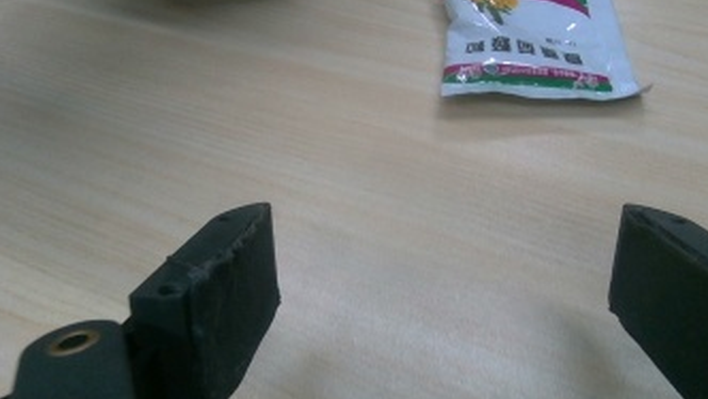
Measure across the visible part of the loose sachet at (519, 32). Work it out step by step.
True size ≈ 6.7 cm
Endpoints: (446, 32), (619, 32)
Size in the image = 619 - 446 = 173 px
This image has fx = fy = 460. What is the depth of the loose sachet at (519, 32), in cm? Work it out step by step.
Depth = focal length × true size / size in the image = 460 × 6.7 / 173 = 17.8 cm
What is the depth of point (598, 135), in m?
0.150
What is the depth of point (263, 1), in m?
0.207
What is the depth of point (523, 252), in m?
0.126
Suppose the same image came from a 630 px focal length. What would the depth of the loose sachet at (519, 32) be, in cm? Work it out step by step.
Depth = focal length × true size / size in the image = 630 × 6.7 / 173 = 24.4 cm
